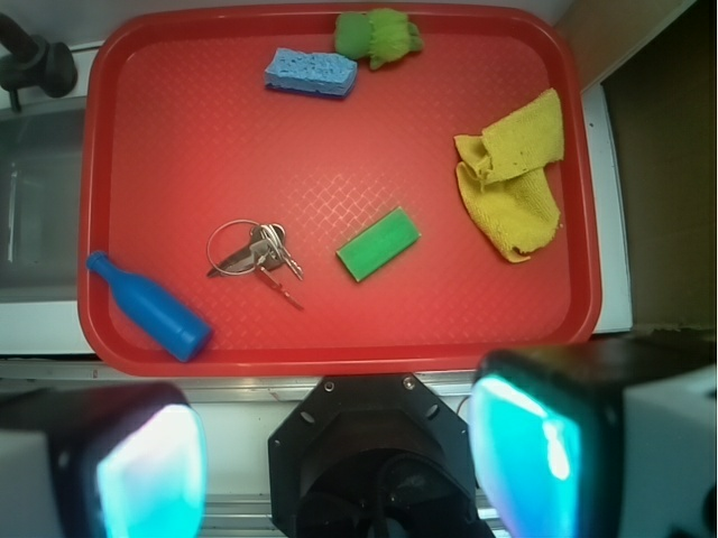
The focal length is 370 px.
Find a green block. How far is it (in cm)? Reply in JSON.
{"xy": [378, 242], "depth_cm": 27.8}
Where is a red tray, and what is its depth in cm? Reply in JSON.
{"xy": [192, 147], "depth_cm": 29.7}
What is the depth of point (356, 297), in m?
0.290
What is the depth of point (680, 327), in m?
0.261
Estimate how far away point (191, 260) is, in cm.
29.0
